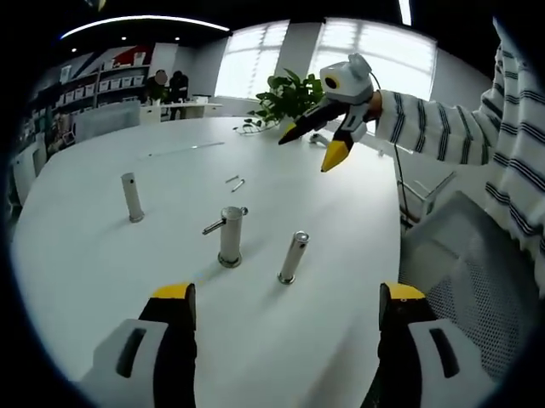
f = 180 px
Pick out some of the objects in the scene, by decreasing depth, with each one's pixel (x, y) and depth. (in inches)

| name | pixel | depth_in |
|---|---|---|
| green potted plant | [288, 97] | 28.5 |
| silver metal cylinder | [135, 212] | 7.1 |
| silver metal cylinder | [229, 256] | 6.8 |
| silver metal cylinder | [300, 241] | 5.8 |
| small metal pin | [220, 223] | 5.7 |

